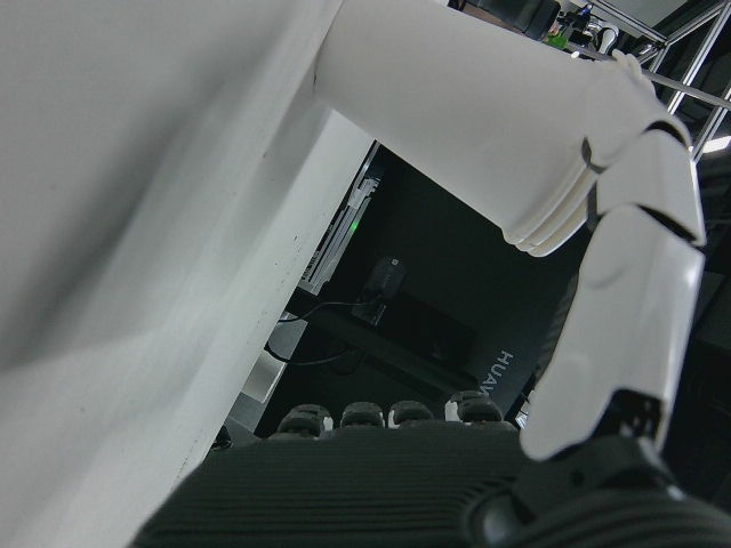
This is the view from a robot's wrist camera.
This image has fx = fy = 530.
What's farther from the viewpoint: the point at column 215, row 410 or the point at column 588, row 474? point at column 215, row 410
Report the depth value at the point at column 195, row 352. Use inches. 10.4
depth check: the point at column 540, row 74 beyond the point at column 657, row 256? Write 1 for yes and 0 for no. 1
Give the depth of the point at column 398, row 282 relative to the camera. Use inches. 29.1
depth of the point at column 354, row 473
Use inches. 3.4
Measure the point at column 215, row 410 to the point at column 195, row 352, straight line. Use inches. 8.0
